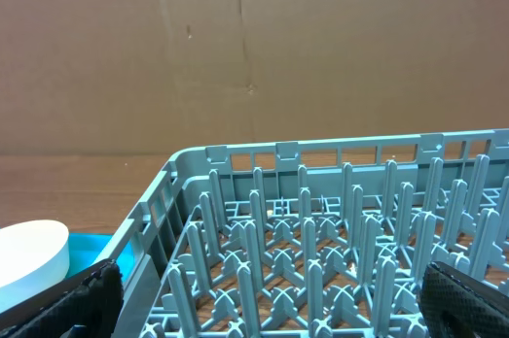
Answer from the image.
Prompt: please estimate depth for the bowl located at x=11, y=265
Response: 0.324 m

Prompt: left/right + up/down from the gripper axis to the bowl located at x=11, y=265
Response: left by 0.270 m and down by 0.161 m

